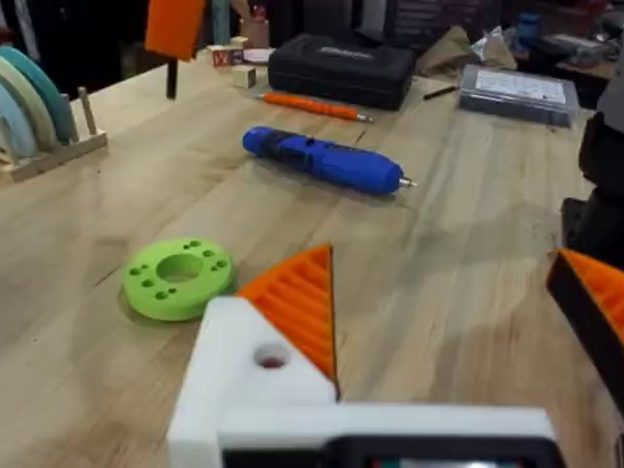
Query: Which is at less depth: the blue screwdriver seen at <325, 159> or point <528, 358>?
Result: point <528, 358>
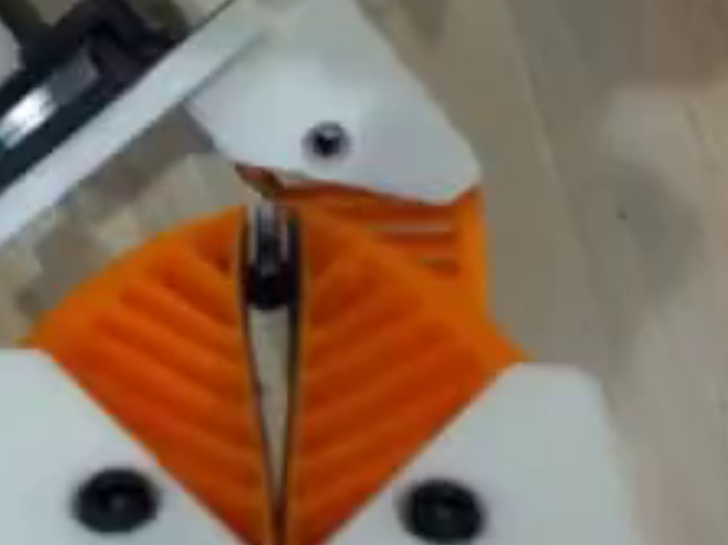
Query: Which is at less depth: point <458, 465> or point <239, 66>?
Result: point <458, 465>
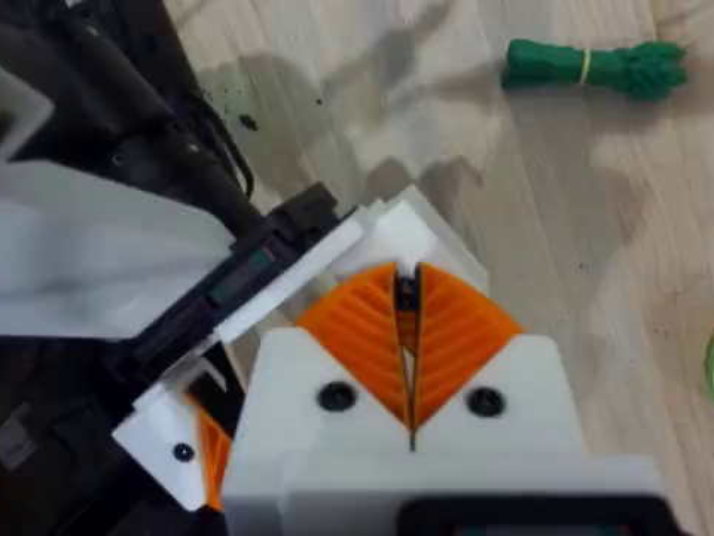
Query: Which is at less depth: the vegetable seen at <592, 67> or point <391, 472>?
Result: point <391, 472>
